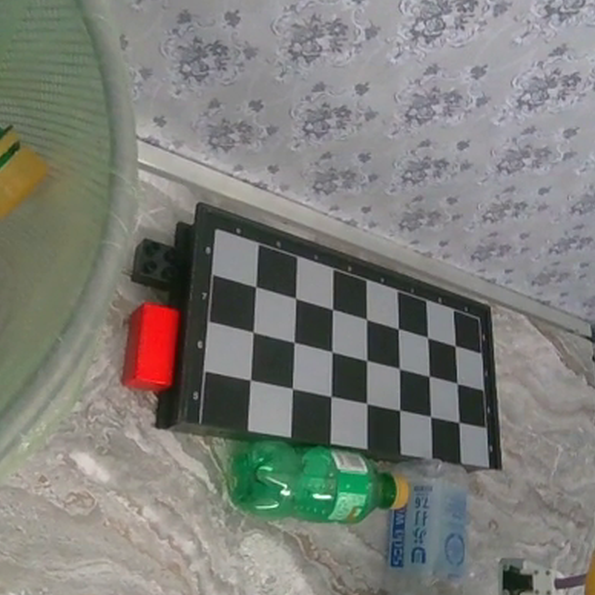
Input: Starting a slow upward pan at the bottom of the picture, which would a viewer see before the other: the green bottle @ (316,485) or the red block @ (152,336)?
Output: the green bottle
Input: Reading this photo left to right like a line of text, which comes first, the red block @ (152,336) or the green bottle @ (316,485)?
Output: the red block
Input: From the camera's view, which of the two is not the leftmost: the red block @ (152,336) or the green bottle @ (316,485)?
Output: the green bottle
